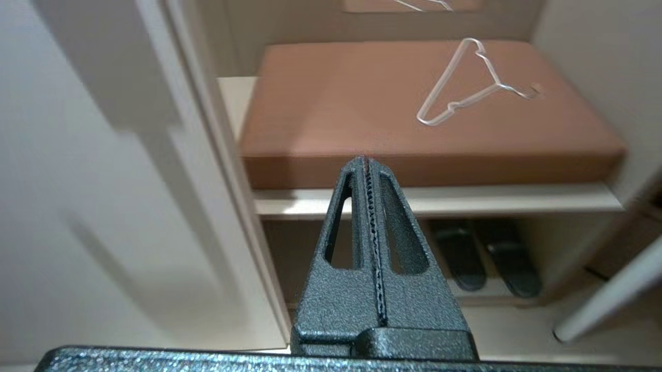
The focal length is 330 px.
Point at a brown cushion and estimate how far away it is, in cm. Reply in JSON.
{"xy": [362, 103], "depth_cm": 65.9}
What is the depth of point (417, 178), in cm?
60.6
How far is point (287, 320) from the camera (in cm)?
78.5
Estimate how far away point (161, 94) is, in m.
0.309
